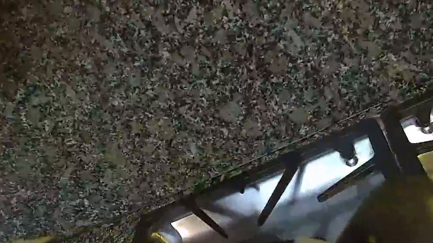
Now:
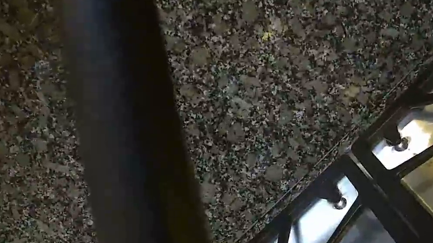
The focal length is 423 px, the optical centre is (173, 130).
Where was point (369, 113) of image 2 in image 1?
[407, 92]
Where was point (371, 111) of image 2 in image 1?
[410, 90]
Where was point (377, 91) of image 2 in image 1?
[423, 74]
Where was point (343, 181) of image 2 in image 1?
[363, 142]
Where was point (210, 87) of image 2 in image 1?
[273, 13]
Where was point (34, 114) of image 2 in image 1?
out of view
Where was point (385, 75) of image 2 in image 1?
out of view
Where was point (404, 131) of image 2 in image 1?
out of view
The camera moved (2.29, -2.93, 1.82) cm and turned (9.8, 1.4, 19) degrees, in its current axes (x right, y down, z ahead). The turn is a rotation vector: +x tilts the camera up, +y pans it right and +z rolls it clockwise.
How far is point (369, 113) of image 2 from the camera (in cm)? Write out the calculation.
Match in image 1: (407, 92)
Lens distortion: too large to triangulate
Estimated depth ≈ 48.0 cm
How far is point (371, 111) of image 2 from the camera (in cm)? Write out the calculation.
Match in image 1: (410, 90)
Lens distortion: too large to triangulate
Estimated depth ≈ 48.0 cm
